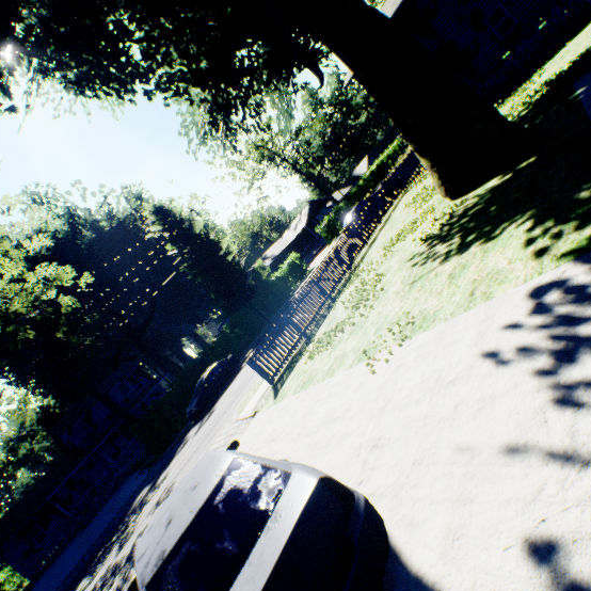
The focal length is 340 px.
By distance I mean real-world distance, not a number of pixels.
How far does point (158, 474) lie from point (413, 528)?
62.7ft

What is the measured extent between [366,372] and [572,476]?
4.13m

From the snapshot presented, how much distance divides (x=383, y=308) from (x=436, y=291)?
196cm

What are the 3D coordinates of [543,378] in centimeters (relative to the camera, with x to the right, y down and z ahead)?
(233, 78, 326)

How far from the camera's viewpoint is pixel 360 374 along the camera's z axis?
671 centimetres

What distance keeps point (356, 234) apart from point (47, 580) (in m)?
32.1

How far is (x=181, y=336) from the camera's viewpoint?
233 feet

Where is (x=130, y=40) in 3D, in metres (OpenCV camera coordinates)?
(-7.09, -10.99, 14.41)

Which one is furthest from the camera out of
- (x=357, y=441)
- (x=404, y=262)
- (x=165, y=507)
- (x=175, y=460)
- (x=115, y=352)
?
(x=115, y=352)

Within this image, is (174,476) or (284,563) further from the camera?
(174,476)

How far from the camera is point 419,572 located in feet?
9.37

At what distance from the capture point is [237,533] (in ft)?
9.50

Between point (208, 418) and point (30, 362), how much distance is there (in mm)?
15327

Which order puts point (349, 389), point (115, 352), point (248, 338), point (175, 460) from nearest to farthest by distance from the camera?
point (349, 389)
point (175, 460)
point (248, 338)
point (115, 352)

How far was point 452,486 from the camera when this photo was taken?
3.19m

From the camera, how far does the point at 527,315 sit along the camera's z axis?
160 inches

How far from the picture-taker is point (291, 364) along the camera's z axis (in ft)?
39.8

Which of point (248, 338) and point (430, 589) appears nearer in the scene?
point (430, 589)

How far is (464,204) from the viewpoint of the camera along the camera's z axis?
9427 mm

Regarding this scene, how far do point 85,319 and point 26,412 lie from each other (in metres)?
52.1

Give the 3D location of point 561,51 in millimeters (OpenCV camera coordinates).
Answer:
(11059, -10137, 14168)

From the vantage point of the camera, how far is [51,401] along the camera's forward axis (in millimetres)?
66864

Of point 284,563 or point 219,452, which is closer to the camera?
point 284,563
